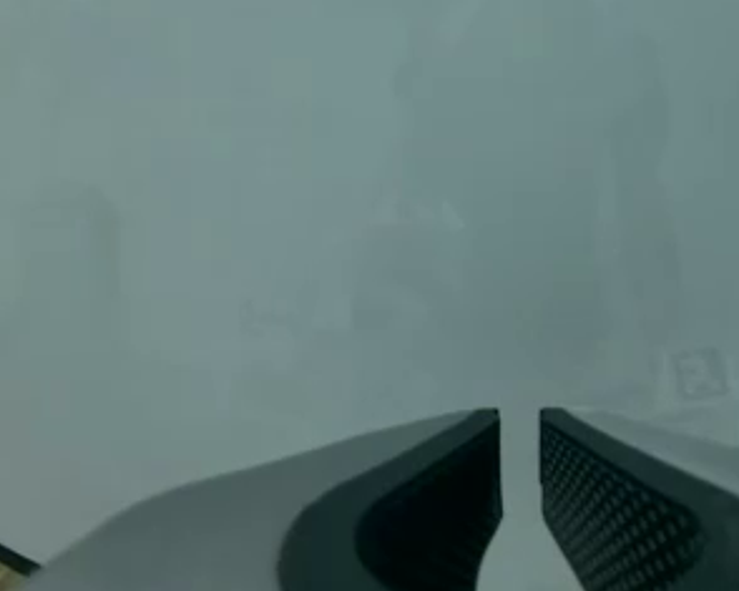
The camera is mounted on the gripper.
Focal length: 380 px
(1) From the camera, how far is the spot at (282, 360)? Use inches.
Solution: 7.0 inches
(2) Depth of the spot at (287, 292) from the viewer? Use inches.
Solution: 6.8 inches
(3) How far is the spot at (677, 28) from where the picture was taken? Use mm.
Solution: 134 millimetres
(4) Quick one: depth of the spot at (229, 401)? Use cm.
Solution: 18.5 centimetres
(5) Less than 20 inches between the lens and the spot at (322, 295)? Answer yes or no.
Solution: Yes
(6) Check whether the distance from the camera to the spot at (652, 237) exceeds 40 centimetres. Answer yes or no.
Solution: No
